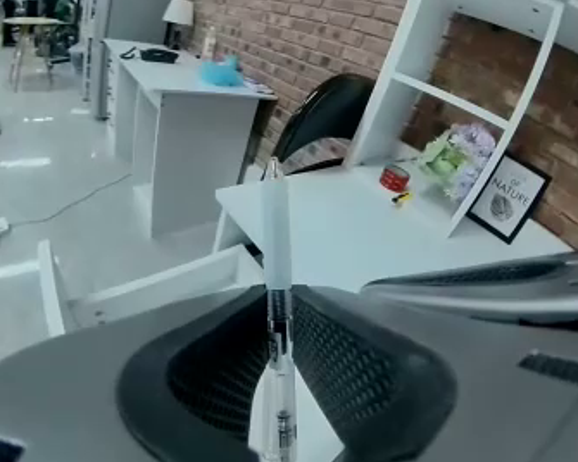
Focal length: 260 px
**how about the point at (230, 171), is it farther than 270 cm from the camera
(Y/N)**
N

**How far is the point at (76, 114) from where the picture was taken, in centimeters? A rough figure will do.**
169 cm

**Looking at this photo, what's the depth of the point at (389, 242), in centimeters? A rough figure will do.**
45 cm

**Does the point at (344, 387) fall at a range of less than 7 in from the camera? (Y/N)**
Y

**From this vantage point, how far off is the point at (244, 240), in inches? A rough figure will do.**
21 in

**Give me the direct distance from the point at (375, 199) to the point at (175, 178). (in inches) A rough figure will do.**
33 in

